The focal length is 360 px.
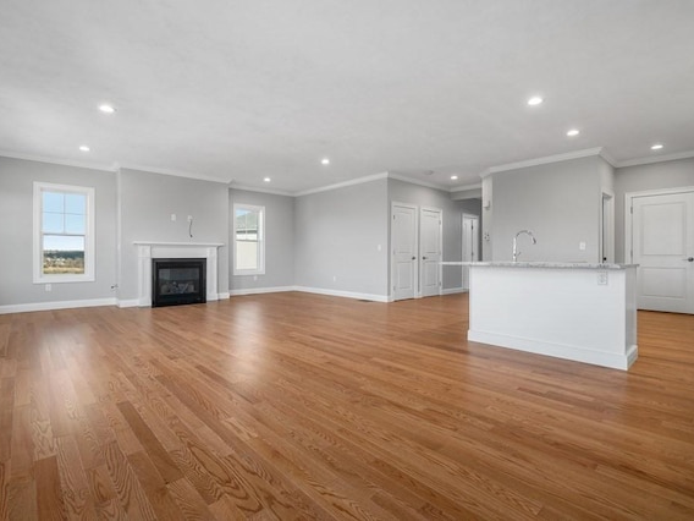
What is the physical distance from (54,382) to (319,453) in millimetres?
2329

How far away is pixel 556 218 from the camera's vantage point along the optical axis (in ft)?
20.7

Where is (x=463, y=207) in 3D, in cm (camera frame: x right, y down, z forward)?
(315, -144, 980)

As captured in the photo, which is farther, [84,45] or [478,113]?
[478,113]

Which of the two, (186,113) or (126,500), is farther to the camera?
(186,113)

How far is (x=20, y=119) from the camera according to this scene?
437cm

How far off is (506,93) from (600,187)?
322cm

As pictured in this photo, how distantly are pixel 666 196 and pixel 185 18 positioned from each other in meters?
7.69

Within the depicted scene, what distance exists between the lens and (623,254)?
673 centimetres

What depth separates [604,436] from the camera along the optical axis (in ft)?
6.67

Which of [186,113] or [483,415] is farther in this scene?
[186,113]

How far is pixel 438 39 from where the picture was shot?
9.42 feet

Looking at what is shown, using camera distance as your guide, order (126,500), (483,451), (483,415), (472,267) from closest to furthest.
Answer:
1. (126,500)
2. (483,451)
3. (483,415)
4. (472,267)

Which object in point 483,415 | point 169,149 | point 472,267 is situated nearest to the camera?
point 483,415

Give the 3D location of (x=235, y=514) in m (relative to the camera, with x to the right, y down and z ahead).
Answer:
(-0.43, 0.97, 1.35)

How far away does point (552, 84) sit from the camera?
12.1ft

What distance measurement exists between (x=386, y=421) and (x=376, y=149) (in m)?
4.71

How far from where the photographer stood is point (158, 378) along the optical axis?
282 centimetres

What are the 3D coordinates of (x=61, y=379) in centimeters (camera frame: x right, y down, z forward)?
(-228, 95, 276)

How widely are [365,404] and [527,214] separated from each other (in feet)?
18.2

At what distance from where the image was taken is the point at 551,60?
10.5 ft

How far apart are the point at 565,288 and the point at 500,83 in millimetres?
2117

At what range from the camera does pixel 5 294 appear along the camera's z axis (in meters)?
5.80
